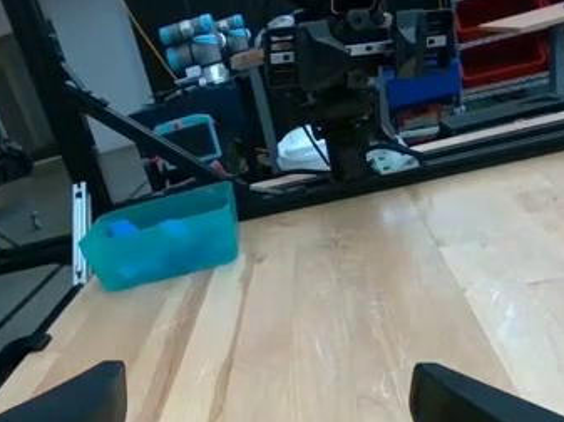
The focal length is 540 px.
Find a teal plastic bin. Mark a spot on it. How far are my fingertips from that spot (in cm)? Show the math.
Where the fingertips would meet: pixel (277, 379), depth ~ 10.9 cm
Teal plastic bin: pixel (161, 240), depth ~ 62.0 cm
Forward = object depth - fingertip depth = 62.0 - 10.9 = 51.1 cm
Right of the fingertips ~ -8.3 cm
Down from the fingertips ~ -7.2 cm
Total distance = sqrt(forward**2 + right**2 + down**2) = sqrt(51.1**2 + (-8.3)**2 + (-7.2)**2) = 52.3 cm
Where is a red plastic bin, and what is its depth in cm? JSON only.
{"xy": [484, 67], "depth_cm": 383.3}
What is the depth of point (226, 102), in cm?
251.3
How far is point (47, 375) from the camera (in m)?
0.503
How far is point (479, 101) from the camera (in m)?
3.734
